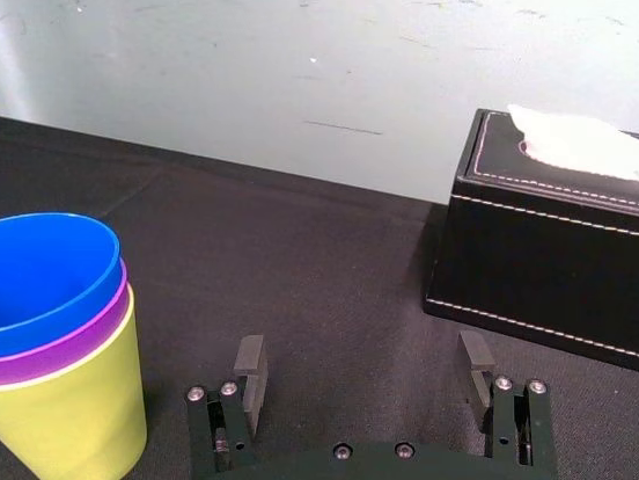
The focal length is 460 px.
How far is pixel (76, 251) from me, looking through this camera in cm?
17.7 centimeters
Where along the depth axis is the black tissue box seen at (572, 261), counting from the camera in cm?
23.1 centimeters
What's nearer the camera in this picture, pixel (301, 313) or pixel (2, 183)?
pixel (301, 313)
What's the depth of pixel (439, 107) in this frame in cm?
61.0 centimeters
Give the depth of pixel (181, 153) relative to the camera. [cm]
46.2 centimeters
Need depth of pixel (158, 247) from the camera. [cm]
33.4 centimeters
depth from camera for pixel (500, 424)
[cm]
14.3 centimeters
